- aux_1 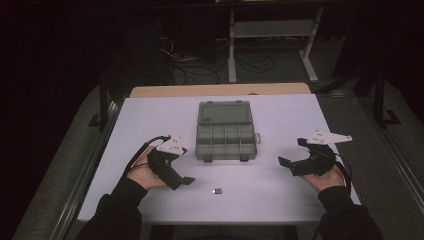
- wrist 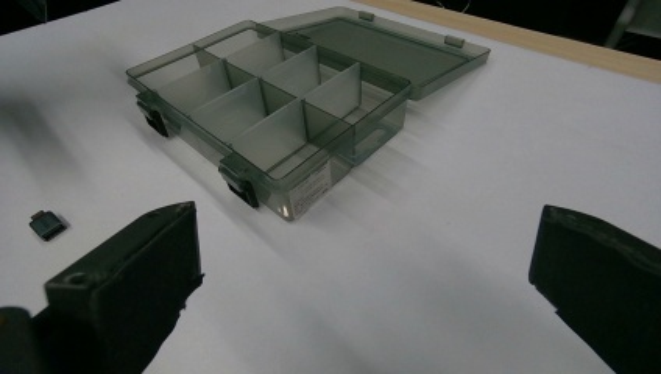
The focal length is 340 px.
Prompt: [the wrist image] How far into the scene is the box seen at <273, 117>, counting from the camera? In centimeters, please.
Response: about 22.6 cm

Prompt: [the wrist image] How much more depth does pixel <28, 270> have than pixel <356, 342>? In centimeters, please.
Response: about 4.1 cm

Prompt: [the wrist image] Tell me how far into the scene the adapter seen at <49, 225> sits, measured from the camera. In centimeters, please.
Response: about 22.0 cm

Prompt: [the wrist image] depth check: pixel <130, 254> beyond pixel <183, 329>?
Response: no

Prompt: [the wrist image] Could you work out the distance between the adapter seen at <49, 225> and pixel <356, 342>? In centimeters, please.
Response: about 21.0 cm

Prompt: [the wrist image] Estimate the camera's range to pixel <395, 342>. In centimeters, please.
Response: about 16.4 cm

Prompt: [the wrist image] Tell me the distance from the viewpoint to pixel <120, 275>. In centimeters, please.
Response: about 5.9 cm

